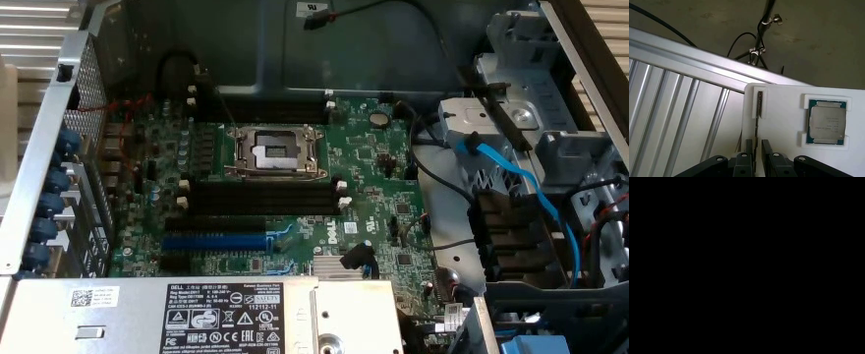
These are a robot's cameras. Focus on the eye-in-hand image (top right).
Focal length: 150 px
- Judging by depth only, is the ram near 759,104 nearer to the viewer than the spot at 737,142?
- Yes
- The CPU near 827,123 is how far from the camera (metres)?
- Roughly 0.168 m
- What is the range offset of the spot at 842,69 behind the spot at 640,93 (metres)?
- Roughly 0.900 m
